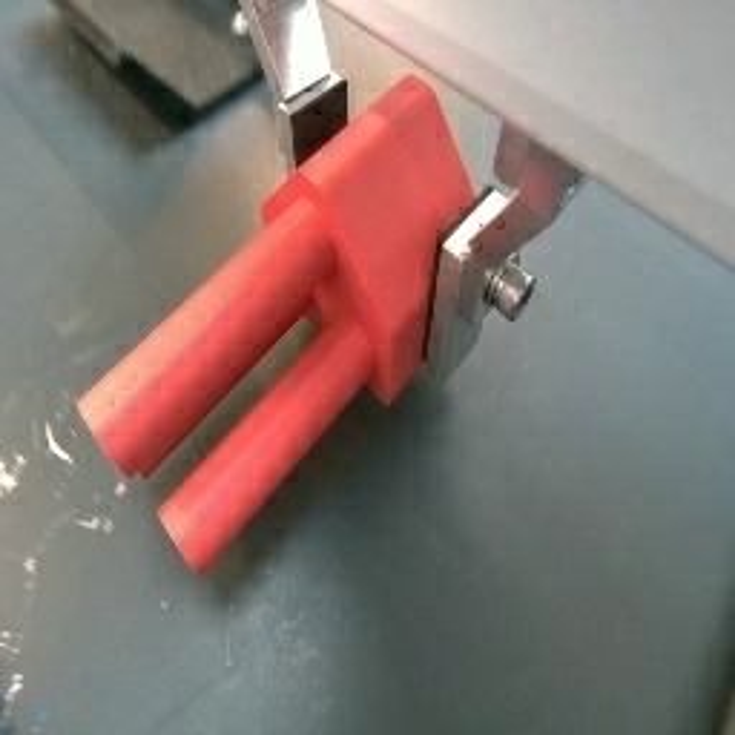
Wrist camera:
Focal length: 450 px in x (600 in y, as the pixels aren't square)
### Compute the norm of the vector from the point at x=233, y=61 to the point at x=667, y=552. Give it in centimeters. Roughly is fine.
24

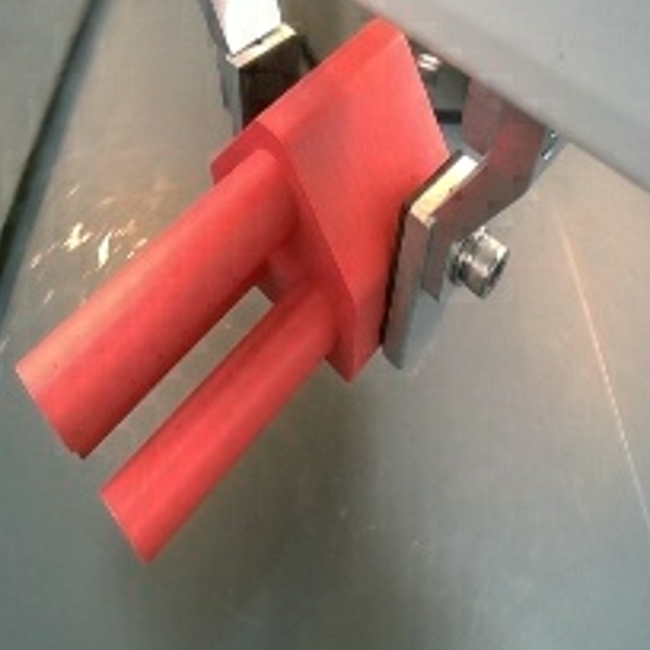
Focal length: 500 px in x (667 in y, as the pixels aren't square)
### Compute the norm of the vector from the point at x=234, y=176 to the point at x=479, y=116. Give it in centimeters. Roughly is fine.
6

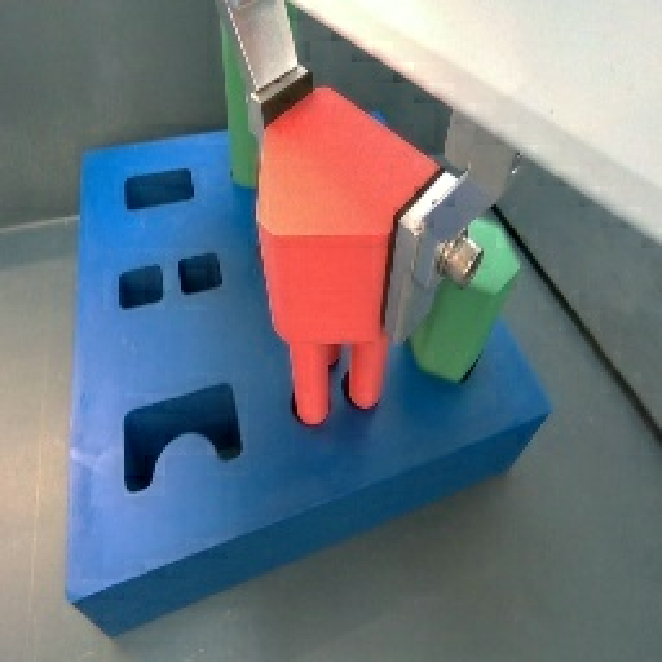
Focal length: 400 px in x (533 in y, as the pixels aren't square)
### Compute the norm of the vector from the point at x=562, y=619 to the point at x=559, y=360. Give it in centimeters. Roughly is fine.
14

